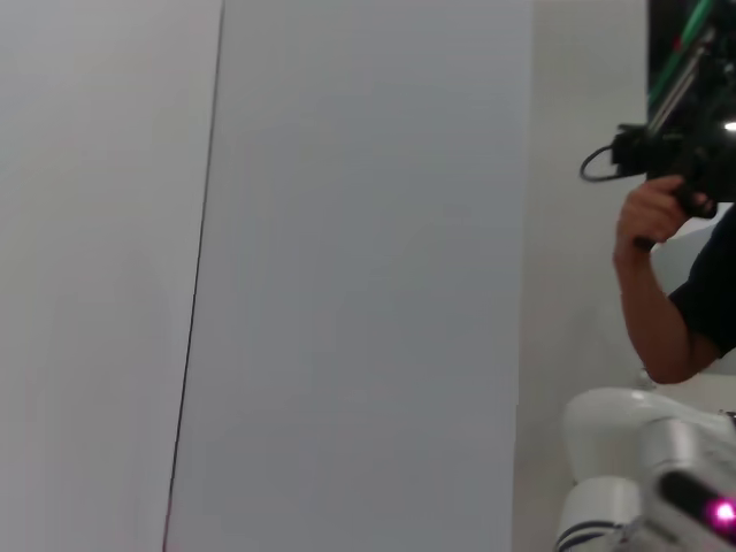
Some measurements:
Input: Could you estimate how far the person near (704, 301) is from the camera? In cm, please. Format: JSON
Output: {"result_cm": 97}
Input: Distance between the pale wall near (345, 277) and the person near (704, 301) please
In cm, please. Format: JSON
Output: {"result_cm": 51}
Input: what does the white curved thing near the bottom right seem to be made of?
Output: smooth plastic or painted metal
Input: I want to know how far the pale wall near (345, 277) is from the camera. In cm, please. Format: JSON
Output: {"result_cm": 81}
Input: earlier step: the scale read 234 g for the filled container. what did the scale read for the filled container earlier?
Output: the scale read 234 g.
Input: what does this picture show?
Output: it shows big pale panels filling most of the view, with someone's arm holding a black device on the right and white machine-like parts below it.
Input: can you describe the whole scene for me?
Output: most of the view is plain, pale grey-white panels with a thin dark seam running down between two of them. on the right, a person in a dark sleeve grips a black handheld device with a short cable. below the arm are some white rounded parts and a glowing pink light.
